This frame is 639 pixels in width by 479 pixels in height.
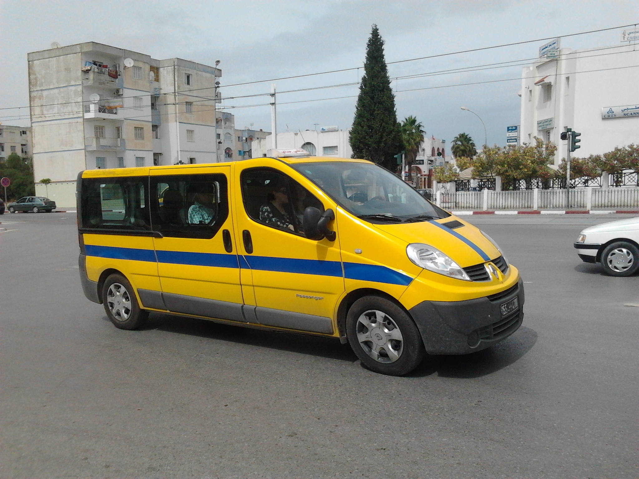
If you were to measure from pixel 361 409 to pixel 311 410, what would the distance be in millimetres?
363

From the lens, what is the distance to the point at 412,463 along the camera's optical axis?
3.33m

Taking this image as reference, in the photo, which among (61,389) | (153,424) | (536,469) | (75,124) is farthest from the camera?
(75,124)

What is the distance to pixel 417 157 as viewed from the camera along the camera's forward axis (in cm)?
6869

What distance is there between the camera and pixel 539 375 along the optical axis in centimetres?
470

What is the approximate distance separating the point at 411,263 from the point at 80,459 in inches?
106

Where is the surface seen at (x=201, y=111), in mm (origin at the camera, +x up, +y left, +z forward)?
(14376, 13288, 64375)

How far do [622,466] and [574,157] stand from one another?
29188mm

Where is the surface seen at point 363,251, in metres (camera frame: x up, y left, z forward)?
(-0.10, -0.36, 4.71)

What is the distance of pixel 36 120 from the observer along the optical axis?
190 feet

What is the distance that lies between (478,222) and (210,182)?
1797cm

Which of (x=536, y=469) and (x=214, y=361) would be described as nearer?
(x=536, y=469)

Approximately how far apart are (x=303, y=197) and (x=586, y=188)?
2541cm

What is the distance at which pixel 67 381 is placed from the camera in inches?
198

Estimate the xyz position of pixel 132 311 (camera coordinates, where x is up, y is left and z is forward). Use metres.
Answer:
(-0.84, 2.18, 6.68)

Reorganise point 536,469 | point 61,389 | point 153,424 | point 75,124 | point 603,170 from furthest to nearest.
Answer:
point 75,124 → point 603,170 → point 61,389 → point 153,424 → point 536,469

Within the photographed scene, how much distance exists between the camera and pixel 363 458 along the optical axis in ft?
11.2

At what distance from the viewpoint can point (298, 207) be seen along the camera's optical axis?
202 inches

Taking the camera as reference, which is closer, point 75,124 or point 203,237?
point 203,237

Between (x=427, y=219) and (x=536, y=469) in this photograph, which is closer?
(x=536, y=469)

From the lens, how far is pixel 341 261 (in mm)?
4832

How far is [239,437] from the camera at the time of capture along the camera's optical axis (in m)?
3.75

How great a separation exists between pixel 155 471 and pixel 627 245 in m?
8.22
